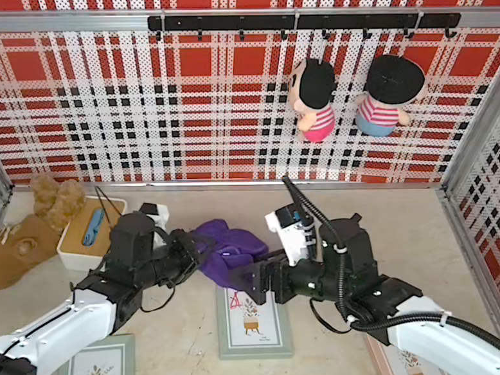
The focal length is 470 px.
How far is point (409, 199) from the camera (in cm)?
122.6
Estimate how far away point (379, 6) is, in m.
0.918
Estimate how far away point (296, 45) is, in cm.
98.8
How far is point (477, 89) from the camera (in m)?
1.065
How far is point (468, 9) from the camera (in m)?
0.917
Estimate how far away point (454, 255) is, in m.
1.097
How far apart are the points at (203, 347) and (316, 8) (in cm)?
70.7
